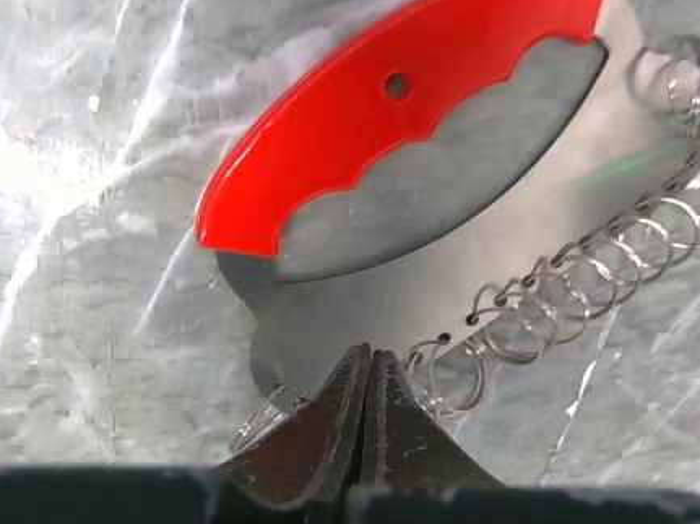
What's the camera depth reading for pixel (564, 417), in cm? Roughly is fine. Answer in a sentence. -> It's about 21 centimetres away.
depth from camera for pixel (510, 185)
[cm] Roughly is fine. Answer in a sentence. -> Pixel (510, 185) sits about 17 centimetres away.
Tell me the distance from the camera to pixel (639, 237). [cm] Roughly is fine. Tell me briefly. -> About 19 centimetres from the camera.
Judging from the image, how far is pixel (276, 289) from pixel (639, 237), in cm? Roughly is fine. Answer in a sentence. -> They're about 11 centimetres apart.
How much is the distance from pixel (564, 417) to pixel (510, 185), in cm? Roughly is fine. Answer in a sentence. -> That's roughly 9 centimetres.
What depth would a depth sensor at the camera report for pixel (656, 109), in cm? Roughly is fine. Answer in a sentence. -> I'd estimate 17 centimetres.
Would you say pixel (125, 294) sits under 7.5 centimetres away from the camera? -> no
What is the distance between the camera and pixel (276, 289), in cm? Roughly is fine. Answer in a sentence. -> The depth is 17 centimetres.
